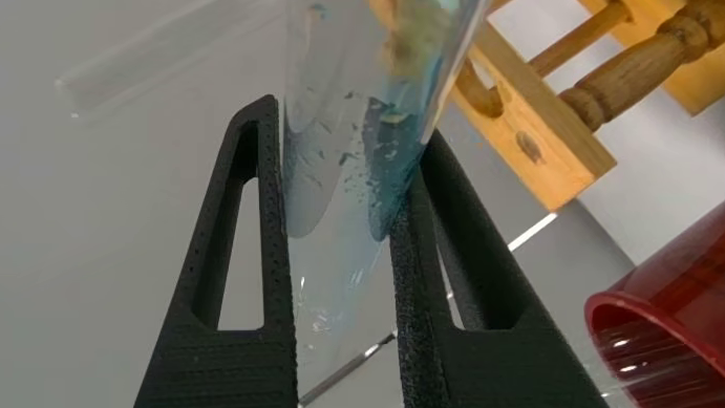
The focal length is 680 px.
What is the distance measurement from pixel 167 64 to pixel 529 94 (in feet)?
1.010

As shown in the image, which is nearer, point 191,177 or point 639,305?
point 639,305

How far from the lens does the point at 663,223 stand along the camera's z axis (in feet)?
1.180

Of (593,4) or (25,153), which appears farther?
(25,153)

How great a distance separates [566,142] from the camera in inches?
7.34

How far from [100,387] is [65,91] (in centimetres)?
19.1

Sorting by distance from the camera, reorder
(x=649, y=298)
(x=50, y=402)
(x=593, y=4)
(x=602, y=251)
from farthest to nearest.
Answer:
(x=602, y=251), (x=50, y=402), (x=593, y=4), (x=649, y=298)

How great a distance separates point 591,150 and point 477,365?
121mm

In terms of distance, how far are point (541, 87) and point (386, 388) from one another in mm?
246

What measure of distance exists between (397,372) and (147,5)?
28.8 cm

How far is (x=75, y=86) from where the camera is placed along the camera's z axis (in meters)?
0.427

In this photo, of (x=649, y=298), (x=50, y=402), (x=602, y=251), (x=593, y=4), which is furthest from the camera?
(x=602, y=251)

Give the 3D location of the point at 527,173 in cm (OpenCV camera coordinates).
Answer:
(4.8, -1.0, 21.1)

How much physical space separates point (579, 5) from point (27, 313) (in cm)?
34.5

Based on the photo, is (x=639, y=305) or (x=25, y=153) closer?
(x=639, y=305)

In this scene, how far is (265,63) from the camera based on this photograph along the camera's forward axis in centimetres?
43.8

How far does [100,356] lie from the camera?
0.389 meters

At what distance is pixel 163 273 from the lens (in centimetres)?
40.2

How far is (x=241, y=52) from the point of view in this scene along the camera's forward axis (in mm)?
439

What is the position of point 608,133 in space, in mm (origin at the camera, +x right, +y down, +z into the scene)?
(117, -35, 344)

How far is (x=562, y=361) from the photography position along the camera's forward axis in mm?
82

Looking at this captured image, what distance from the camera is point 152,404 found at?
73 mm

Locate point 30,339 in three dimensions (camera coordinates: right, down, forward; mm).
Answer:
(-198, 81, 389)
